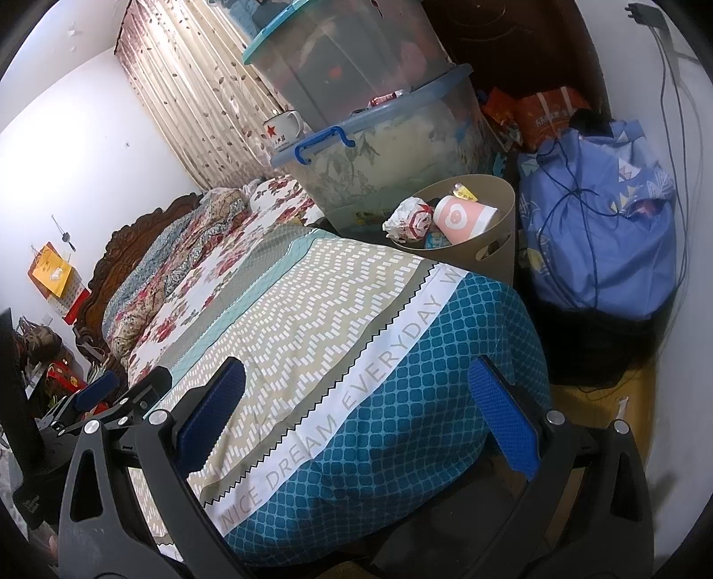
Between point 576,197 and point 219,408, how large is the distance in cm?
68.3

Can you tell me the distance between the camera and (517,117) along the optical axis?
81.7 cm

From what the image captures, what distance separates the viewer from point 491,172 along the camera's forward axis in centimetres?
76.2

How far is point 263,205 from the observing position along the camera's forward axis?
151.4cm

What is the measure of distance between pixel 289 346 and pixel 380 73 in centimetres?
53.0

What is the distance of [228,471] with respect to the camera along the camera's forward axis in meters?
0.228

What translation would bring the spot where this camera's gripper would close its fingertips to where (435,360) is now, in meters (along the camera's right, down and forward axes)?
(0.068, 0.028, 0.099)

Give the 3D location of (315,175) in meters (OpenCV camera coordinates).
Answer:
(-0.100, -0.275, 0.639)

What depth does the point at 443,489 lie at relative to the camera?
223 millimetres

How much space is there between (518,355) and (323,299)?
10.43 inches

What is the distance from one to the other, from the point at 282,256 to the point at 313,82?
1.361 ft

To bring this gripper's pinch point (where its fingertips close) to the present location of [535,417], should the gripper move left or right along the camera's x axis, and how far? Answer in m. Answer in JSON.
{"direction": "right", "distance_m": 0.053}

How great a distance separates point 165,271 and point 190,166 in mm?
1172

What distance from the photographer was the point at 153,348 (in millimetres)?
908

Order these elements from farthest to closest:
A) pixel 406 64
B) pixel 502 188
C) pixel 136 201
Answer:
1. pixel 136 201
2. pixel 406 64
3. pixel 502 188

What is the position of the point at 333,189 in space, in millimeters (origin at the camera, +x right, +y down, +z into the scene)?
(-57, -241, 653)

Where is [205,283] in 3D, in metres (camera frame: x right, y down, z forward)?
(-0.662, -0.015, 1.086)

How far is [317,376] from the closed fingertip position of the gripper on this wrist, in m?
0.166

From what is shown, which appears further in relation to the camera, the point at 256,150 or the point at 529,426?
the point at 256,150

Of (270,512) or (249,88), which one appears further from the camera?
(249,88)

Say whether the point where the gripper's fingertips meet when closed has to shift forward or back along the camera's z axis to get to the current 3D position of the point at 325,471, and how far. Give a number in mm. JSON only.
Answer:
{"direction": "forward", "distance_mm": 63}

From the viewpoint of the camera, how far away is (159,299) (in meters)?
1.298

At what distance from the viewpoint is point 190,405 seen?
71 millimetres

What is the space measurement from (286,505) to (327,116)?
71.4 cm

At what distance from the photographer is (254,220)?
1.397 metres

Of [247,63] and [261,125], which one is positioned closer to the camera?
[247,63]

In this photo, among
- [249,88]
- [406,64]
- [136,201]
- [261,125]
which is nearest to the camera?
[406,64]
